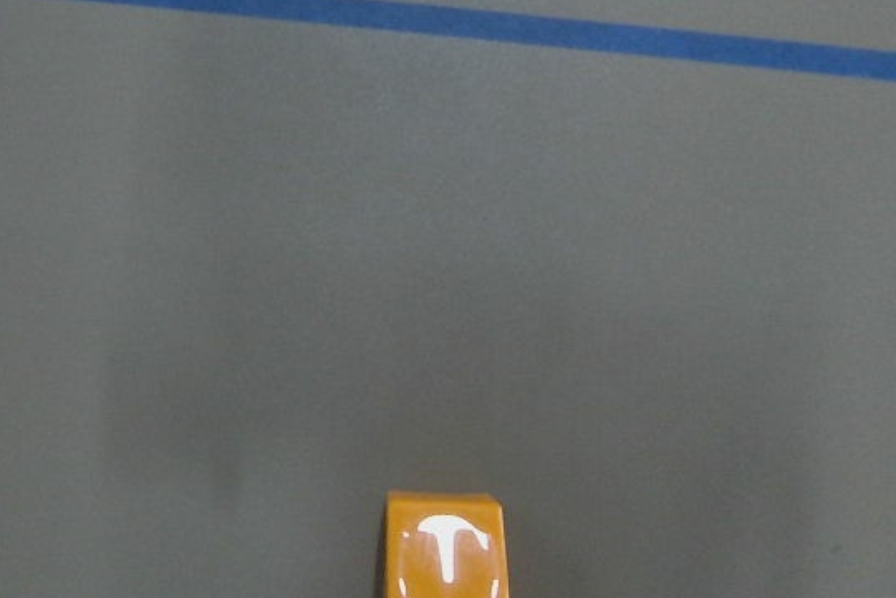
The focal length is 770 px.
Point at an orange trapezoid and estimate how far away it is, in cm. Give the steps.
Pixel: (451, 583)
Opposite edges: (383, 581), (507, 581)
Size in pixels = 507 - 383 = 124 px
Actual size ≈ 3.2 cm
Distance = focal length · actual size / size in pixels = 770 · 3.2 / 124 = 19.9 cm
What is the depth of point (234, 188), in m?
0.242
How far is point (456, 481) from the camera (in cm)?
22.9
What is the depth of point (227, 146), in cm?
24.4
